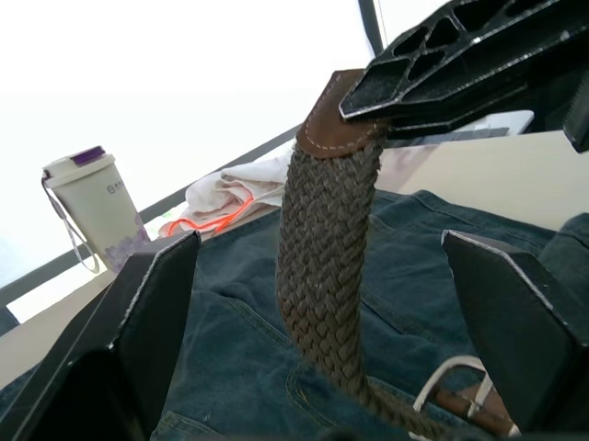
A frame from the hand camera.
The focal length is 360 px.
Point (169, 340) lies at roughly 3.0 in from the camera.
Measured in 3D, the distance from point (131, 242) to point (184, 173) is 17.0 in.
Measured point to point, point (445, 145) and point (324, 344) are 23.0 in apart.
